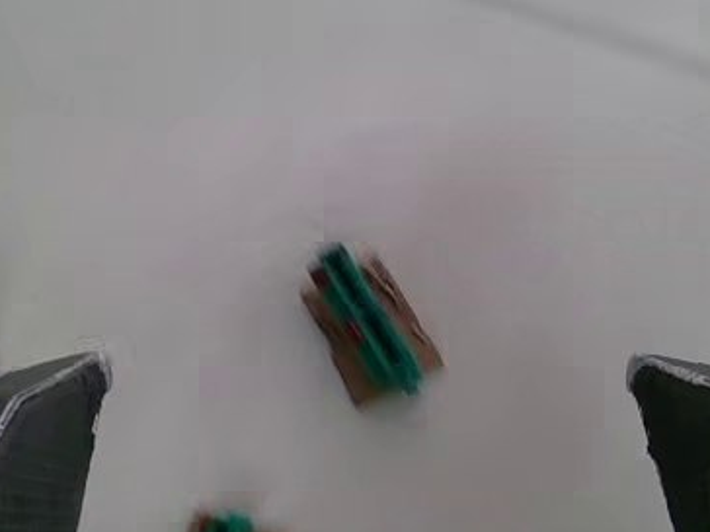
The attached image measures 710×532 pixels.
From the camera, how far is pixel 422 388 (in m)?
0.191

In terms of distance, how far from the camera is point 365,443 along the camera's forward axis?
0.189m

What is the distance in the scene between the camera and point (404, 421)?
7.43 inches

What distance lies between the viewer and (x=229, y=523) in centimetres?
17.4

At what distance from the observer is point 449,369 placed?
192mm

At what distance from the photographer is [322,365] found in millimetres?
200

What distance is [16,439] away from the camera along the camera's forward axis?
6.9cm

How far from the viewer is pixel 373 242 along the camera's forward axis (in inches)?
8.38
